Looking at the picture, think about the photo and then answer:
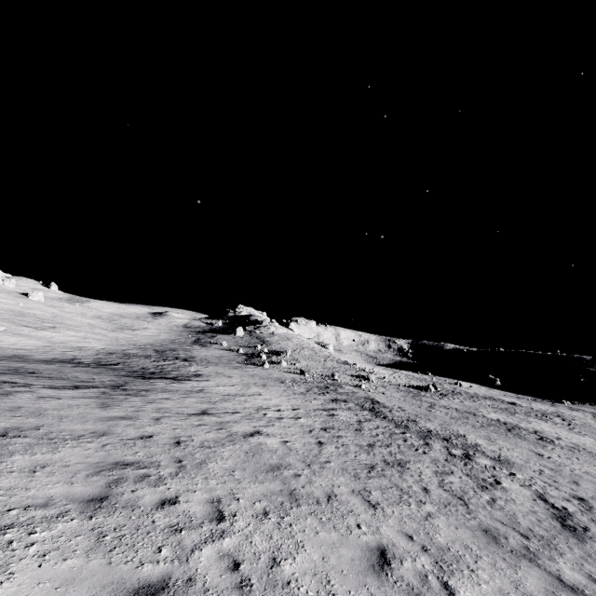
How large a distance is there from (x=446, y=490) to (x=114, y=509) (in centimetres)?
1021

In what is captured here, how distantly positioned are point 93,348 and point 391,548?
152 feet

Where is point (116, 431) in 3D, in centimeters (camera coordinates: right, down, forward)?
(-555, 410, 913)

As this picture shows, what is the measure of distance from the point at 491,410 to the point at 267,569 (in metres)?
48.6

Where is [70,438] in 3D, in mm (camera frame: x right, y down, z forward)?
(-6008, 3698, 7863)

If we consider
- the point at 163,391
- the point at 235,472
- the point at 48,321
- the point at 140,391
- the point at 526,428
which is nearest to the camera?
the point at 235,472

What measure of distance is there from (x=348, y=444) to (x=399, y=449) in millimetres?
2954

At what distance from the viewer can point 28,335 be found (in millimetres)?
38531

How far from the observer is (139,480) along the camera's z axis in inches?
251

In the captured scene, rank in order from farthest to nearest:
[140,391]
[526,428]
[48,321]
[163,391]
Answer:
[48,321] > [526,428] > [163,391] > [140,391]

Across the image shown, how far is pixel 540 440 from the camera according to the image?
83.5ft

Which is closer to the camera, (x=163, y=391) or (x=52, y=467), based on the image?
(x=52, y=467)

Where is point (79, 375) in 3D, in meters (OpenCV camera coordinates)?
(-13.31, 4.74, 18.16)

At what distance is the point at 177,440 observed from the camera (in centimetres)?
960

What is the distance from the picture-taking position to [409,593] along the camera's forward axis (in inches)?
186

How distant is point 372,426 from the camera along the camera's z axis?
18969 millimetres

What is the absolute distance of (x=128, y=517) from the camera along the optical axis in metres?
5.02

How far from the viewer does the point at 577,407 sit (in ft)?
220

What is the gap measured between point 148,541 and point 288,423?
11530 mm

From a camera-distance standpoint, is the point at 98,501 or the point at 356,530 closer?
the point at 98,501

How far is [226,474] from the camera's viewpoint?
7.75 meters

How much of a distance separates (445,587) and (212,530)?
13.5 ft

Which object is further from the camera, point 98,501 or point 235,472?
point 235,472
